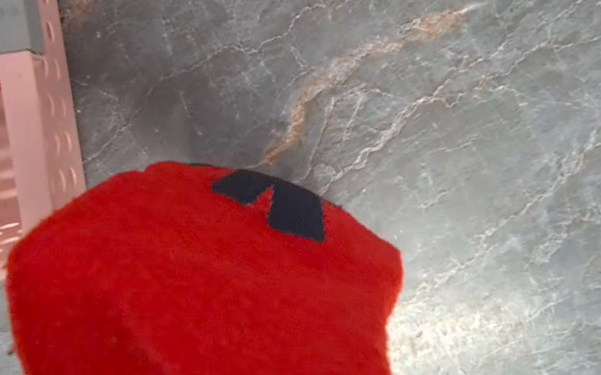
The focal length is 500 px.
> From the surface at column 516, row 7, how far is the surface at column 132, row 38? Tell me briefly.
~0.181 m
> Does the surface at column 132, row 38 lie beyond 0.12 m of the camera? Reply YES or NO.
YES
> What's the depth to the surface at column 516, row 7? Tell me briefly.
Depth: 0.251 m.
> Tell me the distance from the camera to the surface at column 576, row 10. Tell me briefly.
That's 0.255 m.
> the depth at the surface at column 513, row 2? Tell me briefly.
I'd estimate 0.250 m.
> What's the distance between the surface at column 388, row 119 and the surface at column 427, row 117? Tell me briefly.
It's about 0.019 m.
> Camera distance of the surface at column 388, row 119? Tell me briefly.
About 0.248 m from the camera.
